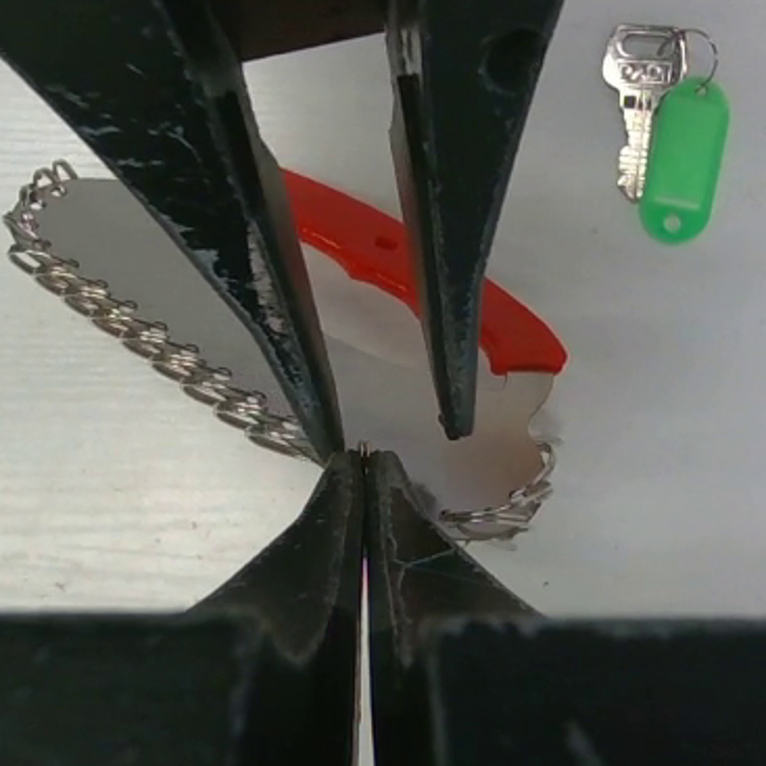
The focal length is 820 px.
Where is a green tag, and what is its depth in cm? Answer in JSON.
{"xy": [691, 126], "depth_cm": 24.0}
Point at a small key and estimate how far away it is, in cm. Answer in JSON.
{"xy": [643, 63], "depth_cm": 24.4}
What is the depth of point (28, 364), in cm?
24.6
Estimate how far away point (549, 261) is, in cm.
24.6
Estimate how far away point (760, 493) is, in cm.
24.7
